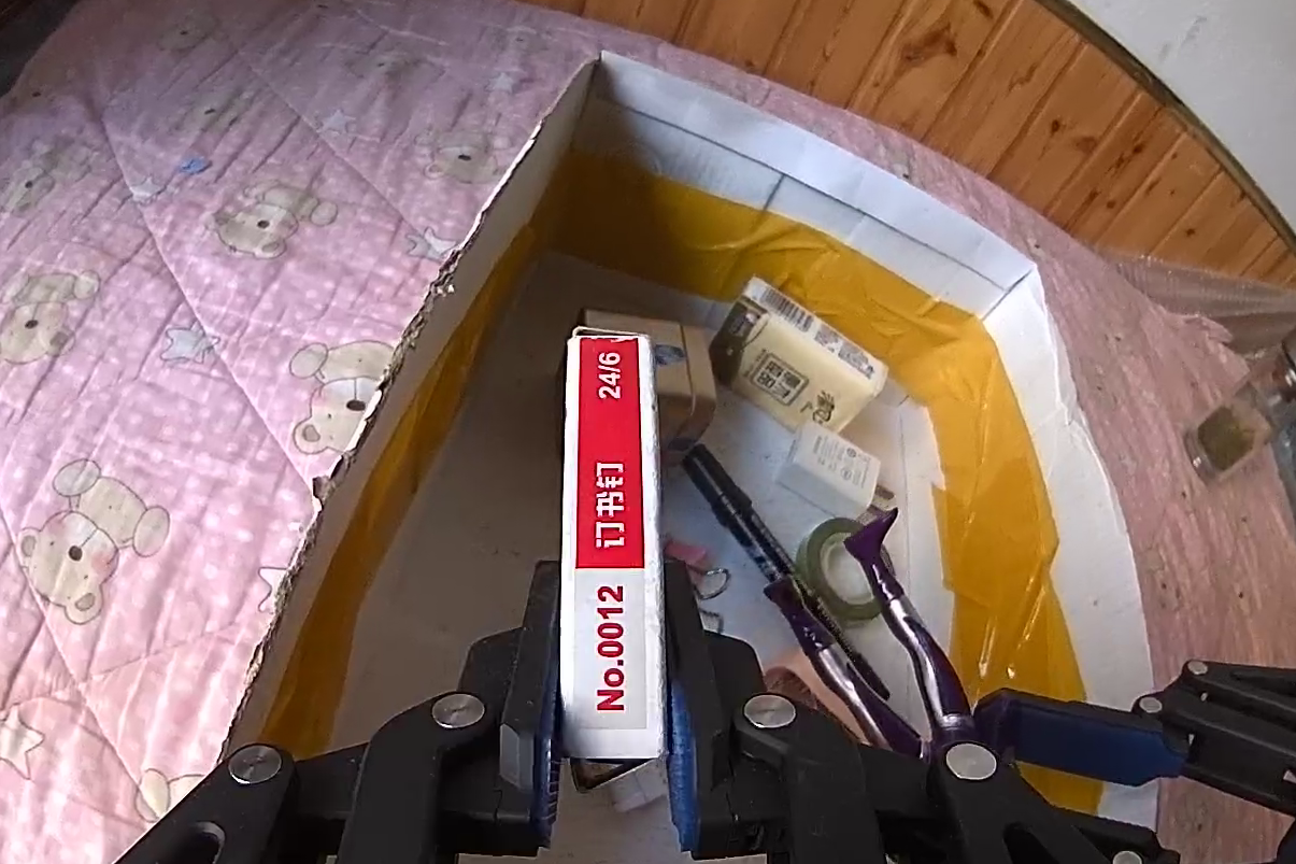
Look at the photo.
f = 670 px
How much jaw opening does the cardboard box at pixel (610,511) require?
0.014 meters
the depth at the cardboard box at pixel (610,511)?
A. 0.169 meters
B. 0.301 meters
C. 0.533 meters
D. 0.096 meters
D
